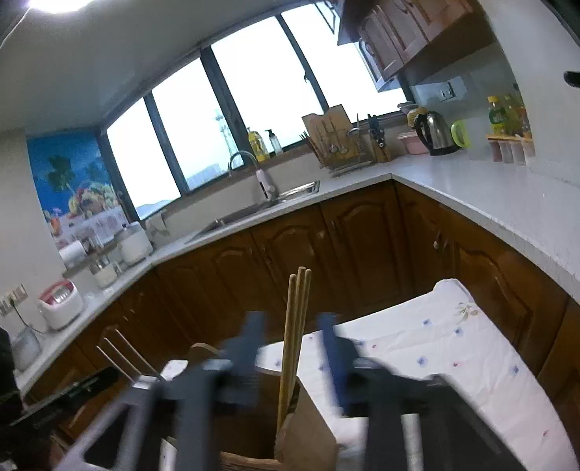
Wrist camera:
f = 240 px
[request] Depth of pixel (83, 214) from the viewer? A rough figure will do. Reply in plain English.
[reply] The depth of pixel (83, 214) is 135 centimeters.
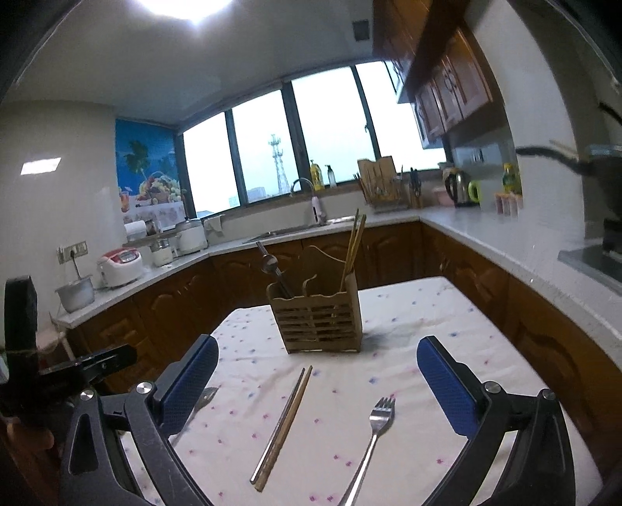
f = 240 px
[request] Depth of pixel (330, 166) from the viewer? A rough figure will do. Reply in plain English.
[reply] The depth of pixel (330, 166) is 169 centimeters.
